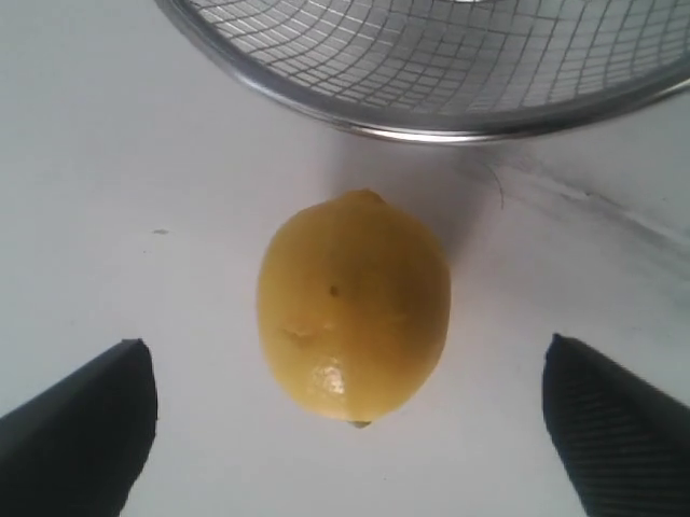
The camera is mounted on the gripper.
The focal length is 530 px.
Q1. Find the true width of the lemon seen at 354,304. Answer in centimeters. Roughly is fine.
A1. around 6 cm

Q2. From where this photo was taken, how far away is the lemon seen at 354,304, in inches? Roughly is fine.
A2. around 5 in

